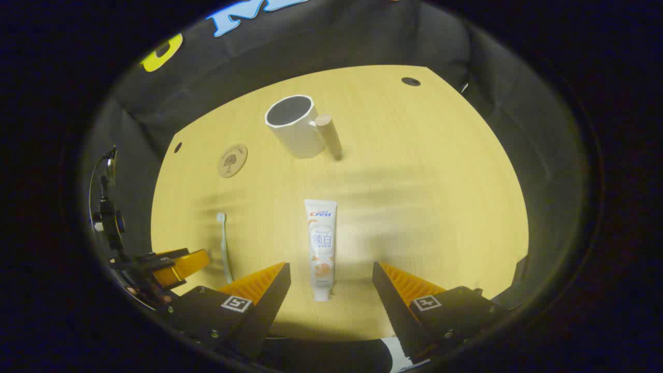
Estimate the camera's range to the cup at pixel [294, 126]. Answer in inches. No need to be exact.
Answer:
8
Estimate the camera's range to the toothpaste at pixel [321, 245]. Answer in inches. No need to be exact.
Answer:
8
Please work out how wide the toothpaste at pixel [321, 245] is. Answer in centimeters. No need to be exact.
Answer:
4
